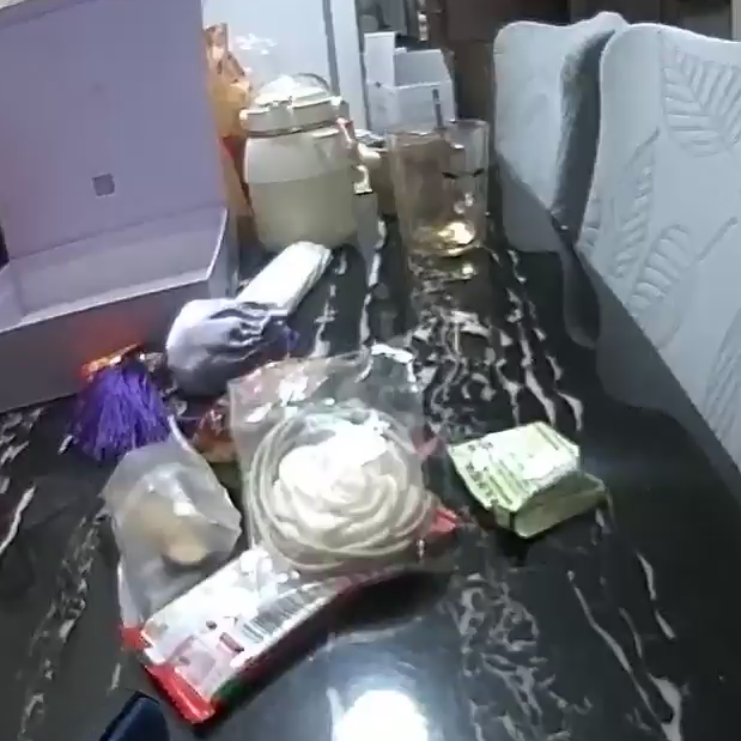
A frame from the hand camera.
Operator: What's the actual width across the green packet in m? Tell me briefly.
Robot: 0.049 m wide.
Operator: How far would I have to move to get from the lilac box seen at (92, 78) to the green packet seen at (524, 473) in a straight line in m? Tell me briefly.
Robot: ~0.541 m
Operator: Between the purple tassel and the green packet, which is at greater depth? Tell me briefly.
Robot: The purple tassel is deeper.
